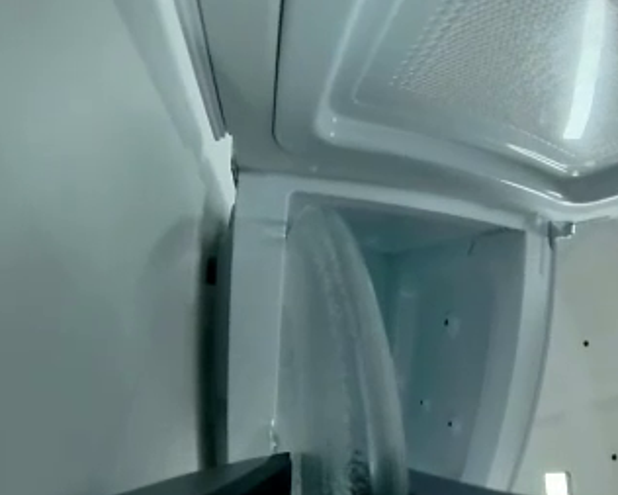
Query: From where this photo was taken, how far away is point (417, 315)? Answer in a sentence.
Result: The camera sees point (417, 315) at a depth of 374mm.
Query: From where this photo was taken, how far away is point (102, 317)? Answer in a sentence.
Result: The camera sees point (102, 317) at a depth of 68mm.
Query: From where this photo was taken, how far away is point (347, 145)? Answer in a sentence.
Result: The camera sees point (347, 145) at a depth of 127mm.
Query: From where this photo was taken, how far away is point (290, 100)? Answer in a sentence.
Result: The camera sees point (290, 100) at a depth of 99mm.
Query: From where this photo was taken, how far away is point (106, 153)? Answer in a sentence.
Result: The camera sees point (106, 153) at a depth of 68mm.
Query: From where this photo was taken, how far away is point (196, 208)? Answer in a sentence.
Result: The camera sees point (196, 208) at a depth of 148mm.
